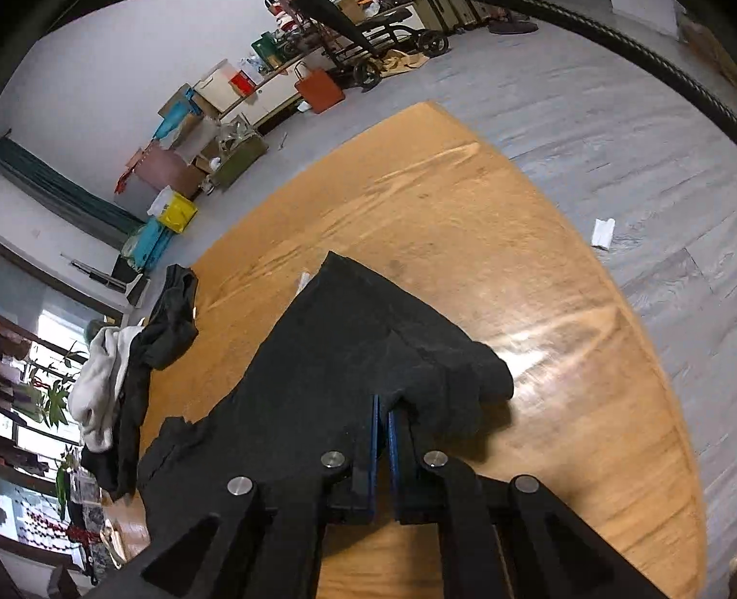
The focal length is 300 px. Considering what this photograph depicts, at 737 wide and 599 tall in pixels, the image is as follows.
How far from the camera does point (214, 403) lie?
0.308m

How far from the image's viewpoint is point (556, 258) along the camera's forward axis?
188 millimetres

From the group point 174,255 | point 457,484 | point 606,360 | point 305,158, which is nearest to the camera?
point 457,484

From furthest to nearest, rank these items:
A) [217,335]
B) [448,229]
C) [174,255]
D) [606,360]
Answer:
[174,255] → [217,335] → [448,229] → [606,360]

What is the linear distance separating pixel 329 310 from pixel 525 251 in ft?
0.549

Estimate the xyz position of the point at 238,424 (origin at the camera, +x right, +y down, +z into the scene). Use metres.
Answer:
(-0.128, 0.119, 0.249)

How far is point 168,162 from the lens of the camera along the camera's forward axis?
5.963 feet

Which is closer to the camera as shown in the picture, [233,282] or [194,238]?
[233,282]

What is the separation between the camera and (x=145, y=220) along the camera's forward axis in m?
2.269

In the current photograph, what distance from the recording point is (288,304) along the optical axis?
12.03 inches

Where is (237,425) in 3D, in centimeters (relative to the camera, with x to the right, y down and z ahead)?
(-13.0, 12.1, 24.9)

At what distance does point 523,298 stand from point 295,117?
2222 mm

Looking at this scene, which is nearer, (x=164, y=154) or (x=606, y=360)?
(x=606, y=360)

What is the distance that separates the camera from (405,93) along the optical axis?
4.128ft

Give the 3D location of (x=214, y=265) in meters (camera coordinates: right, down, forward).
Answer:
(-0.262, -0.060, 0.452)

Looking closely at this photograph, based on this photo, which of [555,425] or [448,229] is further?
[448,229]

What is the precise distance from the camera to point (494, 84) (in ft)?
3.229

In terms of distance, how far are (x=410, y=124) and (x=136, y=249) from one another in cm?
277.2

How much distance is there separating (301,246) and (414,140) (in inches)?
7.50

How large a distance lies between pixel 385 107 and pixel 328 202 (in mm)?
1259

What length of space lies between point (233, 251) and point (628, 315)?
49.5 centimetres

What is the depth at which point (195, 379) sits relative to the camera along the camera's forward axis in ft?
1.150

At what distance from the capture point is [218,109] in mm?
1646
